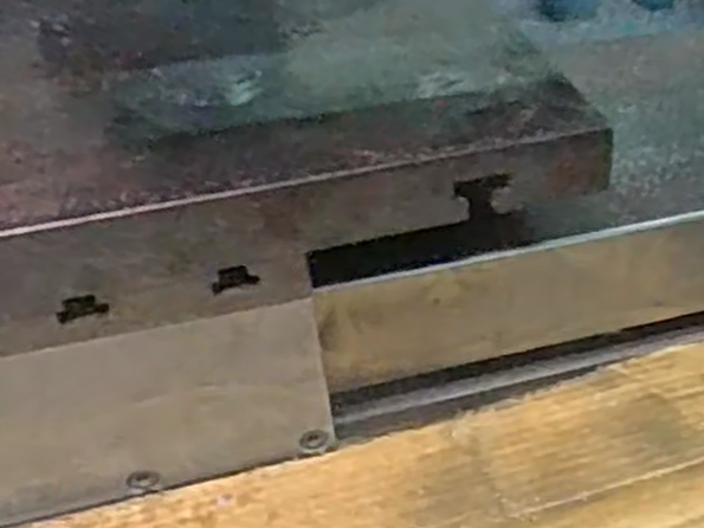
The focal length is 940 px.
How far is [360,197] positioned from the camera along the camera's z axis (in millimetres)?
395

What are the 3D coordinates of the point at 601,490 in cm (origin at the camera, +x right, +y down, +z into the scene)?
(11.9, 10.9, 43.5)

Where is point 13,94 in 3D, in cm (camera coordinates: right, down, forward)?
(-15.2, -7.7, 46.7)

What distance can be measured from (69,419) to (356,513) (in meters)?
0.132

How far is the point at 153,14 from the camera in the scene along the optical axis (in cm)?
53.7

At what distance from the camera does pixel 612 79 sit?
58.1cm

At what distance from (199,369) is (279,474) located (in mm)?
72

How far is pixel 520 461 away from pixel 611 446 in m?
0.048

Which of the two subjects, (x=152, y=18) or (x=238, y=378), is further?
(x=152, y=18)

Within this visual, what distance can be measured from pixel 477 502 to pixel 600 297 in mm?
129

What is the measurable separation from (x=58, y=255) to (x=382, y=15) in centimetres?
22.9

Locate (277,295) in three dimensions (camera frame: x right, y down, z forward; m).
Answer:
(-0.031, 0.014, 0.417)

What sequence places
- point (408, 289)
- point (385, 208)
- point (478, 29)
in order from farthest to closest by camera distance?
point (478, 29), point (408, 289), point (385, 208)

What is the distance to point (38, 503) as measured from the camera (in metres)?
0.452

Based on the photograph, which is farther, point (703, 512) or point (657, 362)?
point (657, 362)

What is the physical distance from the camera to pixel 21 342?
0.403 m

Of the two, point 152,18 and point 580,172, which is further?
point 152,18

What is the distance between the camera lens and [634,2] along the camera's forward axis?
105.6 cm

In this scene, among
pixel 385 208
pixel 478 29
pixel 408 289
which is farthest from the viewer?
pixel 478 29

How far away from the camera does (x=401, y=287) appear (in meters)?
0.448

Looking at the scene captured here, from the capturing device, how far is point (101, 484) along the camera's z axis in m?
0.452

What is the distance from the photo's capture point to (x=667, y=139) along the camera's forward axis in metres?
0.524

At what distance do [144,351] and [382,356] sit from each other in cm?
11.7
